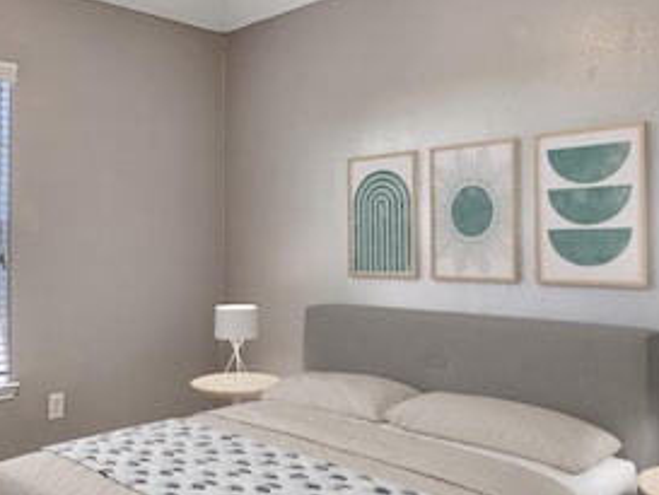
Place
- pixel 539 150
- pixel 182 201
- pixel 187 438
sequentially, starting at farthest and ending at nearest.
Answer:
pixel 182 201
pixel 539 150
pixel 187 438

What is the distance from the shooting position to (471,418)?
2.88m

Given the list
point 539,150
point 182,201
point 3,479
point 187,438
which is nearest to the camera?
point 3,479

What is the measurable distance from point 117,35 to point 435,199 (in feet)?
6.94

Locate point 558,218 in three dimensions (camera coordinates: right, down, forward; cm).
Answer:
(97, -13, 322)

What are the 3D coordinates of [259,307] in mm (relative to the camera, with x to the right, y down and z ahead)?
(-482, 393, 4434)

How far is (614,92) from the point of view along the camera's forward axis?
3.08 m

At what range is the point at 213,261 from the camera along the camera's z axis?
458cm

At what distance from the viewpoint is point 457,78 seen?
11.6 ft

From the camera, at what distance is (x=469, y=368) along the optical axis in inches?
130

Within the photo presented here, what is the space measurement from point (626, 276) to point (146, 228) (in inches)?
102

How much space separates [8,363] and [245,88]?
2305 mm

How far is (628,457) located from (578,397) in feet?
0.90

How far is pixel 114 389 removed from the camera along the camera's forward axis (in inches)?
157

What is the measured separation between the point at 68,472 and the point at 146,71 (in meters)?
2.66

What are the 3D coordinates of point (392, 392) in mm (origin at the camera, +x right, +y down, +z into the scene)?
(265, 674, 3281)

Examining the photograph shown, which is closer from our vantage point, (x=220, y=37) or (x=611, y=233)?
(x=611, y=233)

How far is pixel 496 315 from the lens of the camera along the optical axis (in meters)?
3.41

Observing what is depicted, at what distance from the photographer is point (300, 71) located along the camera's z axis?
4179mm

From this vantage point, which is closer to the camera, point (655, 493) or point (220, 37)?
point (655, 493)

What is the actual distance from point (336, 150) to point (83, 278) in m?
1.66

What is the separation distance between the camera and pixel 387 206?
3768mm
